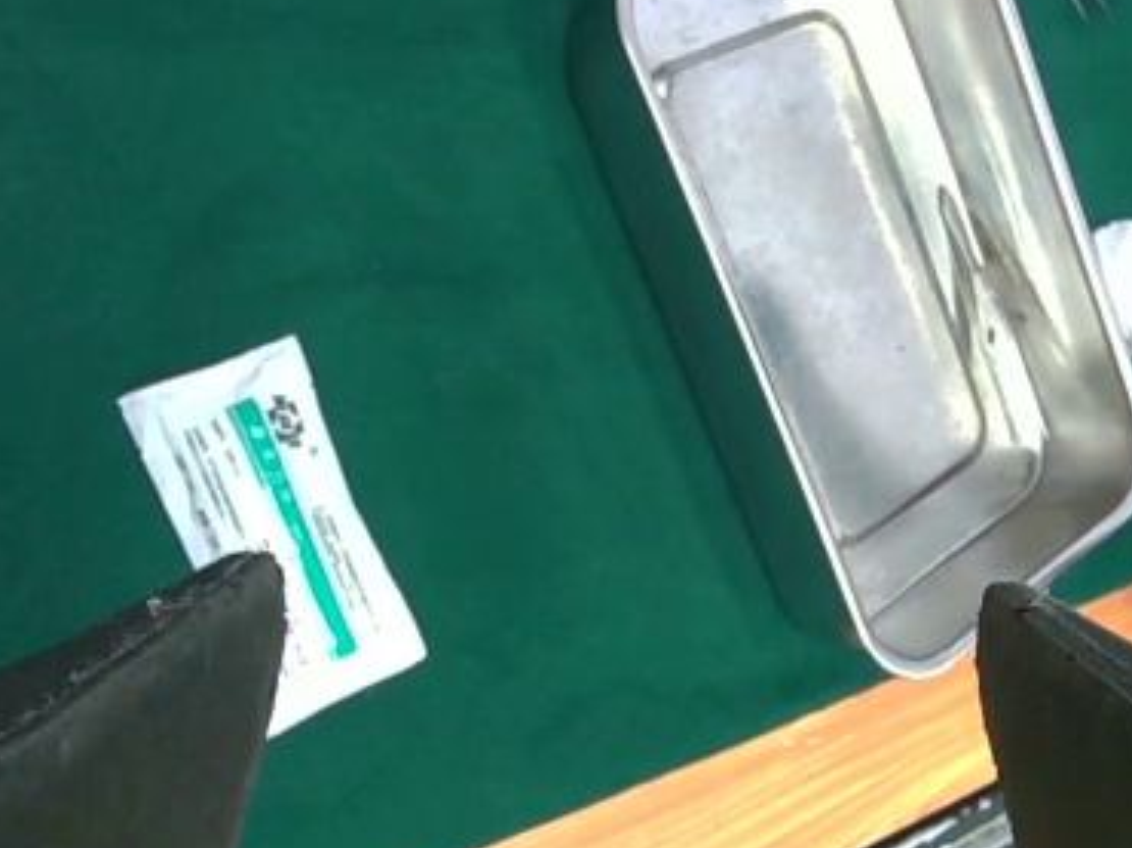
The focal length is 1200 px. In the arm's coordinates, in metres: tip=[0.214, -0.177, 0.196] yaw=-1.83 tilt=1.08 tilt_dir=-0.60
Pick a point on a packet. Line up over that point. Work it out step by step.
Packet: at (270, 509)
Going straight down, the gripper lands at: (248, 584)
Error right in the image ≈ 0.004 m
Error up in the image ≈ 0.019 m
Image right, in the arm's axes = (cos(yaw), sin(yaw)) = (cos(-1.83), sin(-1.83)) = (-0.256, -0.967)
Image up, in the arm's axes = (-sin(yaw), cos(yaw)) = (0.967, -0.256)
Move = error right × image right + error up × image up = 0.004 × (-0.256, -0.967) + 0.019 × (0.967, -0.256) = (0.017, -0.009) m
Goal = tip + move = (0.214, -0.177) + (0.017, -0.009) = (0.231, -0.186) m
Length of the move = √(0.017² + (-0.009)²) = 0.019 m
Lined up before the move (within 0.02 m)? 0.019 < 0.02, so yes
